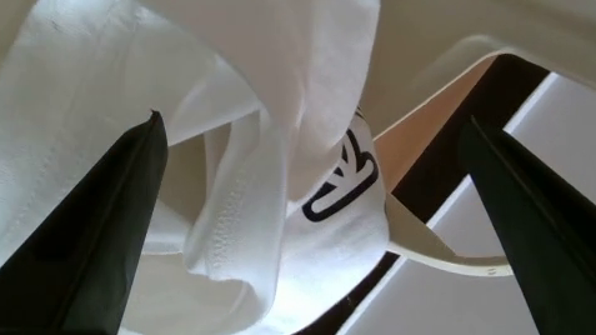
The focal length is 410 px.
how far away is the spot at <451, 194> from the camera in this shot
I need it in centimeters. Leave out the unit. 66.8
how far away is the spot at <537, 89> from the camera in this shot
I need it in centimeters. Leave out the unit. 62.7
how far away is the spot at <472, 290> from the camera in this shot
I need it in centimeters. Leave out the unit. 61.3
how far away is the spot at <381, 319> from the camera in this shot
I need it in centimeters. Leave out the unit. 71.1
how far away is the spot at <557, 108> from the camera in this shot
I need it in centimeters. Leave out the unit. 59.9
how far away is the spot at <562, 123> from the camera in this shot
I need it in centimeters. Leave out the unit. 59.0
